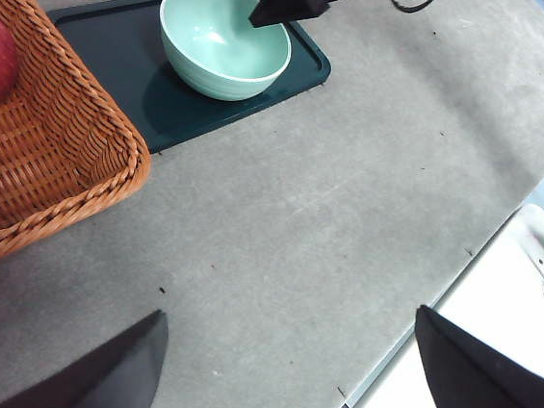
**Question:** Determine whether the pale green bowl at 229,60 lies to the left or right of the gripper fingers in image coordinates.
**Answer:** left

**Question:** Regarding the picture, is the tray at 114,36 down or up from the wicker basket at 75,157?
**Answer:** up

**Question:** Look at the tray at 114,36: is the pale green bowl at 229,60 to its left or its right in the photo?
**Answer:** right

**Question:** gripper right or left of the wicker basket at 75,157?
**Answer:** right

